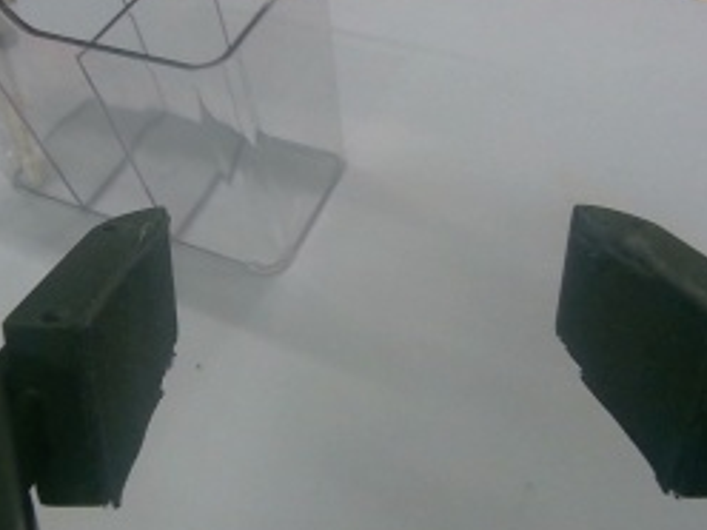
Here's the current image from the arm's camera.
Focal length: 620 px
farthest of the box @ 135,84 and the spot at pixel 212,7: The spot at pixel 212,7.
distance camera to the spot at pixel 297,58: 7 inches.
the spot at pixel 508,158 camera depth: 9 inches.
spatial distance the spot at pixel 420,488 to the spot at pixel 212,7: 7 inches.
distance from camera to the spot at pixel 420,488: 7 inches.
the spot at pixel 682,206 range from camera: 8 inches.
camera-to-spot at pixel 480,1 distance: 11 inches.
